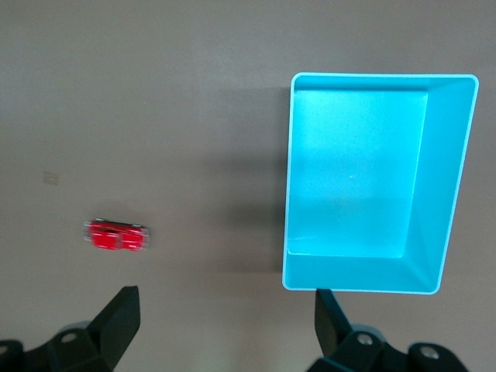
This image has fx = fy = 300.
Input: Are my finger tips less than 0.8 meters off from the empty blue box at pixel 438,232? Answer yes or no.
Output: yes
